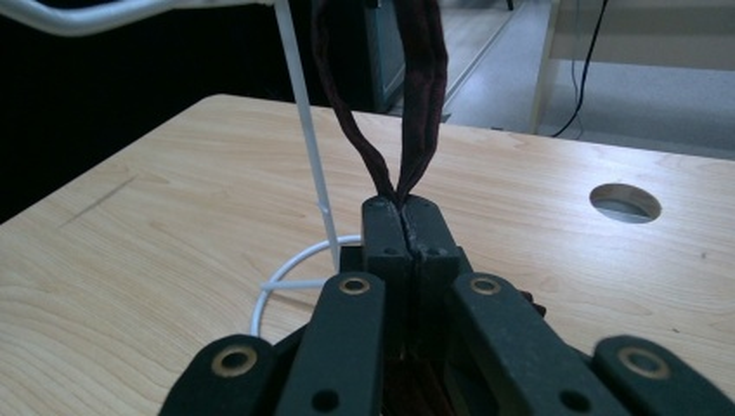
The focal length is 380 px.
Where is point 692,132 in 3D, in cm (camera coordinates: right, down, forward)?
(112.2, -26.3, 128.2)

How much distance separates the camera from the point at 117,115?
84.8cm

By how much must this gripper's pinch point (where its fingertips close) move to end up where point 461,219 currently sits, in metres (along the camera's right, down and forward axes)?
(0.069, 0.000, 0.195)

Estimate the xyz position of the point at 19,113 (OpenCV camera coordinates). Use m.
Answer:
(-0.651, -0.180, 0.703)

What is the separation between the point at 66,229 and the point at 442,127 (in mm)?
416

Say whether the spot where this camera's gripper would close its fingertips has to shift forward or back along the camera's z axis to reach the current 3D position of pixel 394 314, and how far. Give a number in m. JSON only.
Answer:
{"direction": "back", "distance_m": 0.029}

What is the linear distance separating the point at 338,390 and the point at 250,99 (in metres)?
0.580

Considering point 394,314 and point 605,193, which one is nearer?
point 394,314

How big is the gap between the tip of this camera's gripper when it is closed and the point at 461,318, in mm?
45

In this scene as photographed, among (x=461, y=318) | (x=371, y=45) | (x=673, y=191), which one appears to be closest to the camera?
(x=461, y=318)

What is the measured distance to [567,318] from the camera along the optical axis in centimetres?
23.2

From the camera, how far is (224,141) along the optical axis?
482 mm

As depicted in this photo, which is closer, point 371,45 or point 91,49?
point 91,49

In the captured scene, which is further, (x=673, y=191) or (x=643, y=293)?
(x=673, y=191)

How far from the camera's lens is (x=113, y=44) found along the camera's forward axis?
31.91 inches

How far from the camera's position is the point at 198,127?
523mm

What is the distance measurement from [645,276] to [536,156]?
0.473 feet

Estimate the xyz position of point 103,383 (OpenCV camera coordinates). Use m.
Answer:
(-0.174, 0.116, 0.246)

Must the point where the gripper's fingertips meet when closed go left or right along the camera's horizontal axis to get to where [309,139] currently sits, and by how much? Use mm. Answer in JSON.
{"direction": "left", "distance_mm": 36}

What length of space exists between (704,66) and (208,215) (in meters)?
1.317

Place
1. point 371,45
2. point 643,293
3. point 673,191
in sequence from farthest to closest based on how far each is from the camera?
1. point 371,45
2. point 673,191
3. point 643,293

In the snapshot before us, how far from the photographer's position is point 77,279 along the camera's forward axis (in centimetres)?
33.0

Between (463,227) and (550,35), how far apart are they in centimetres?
112.2

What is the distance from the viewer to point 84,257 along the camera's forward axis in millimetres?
354

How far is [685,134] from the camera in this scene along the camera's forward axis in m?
1.277

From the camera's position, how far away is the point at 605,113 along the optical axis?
1.442 m

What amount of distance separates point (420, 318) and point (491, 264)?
0.204 m
